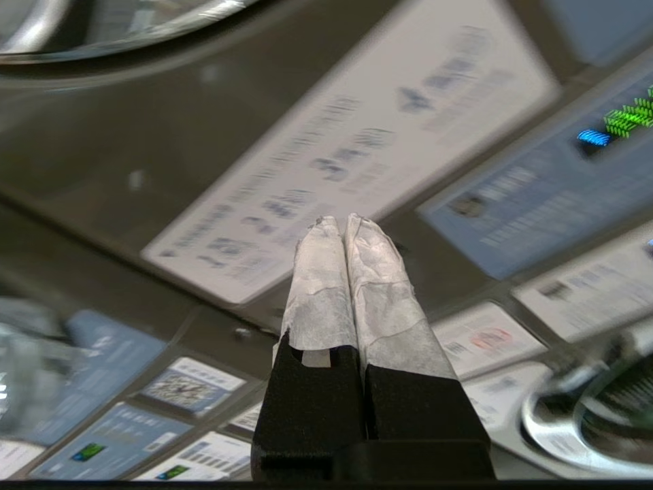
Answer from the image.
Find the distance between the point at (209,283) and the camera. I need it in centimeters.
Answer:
36.6
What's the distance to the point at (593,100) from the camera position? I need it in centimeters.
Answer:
26.2
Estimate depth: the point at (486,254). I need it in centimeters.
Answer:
34.8
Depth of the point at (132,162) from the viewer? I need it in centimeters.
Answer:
27.9
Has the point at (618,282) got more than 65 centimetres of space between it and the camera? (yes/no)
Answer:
no
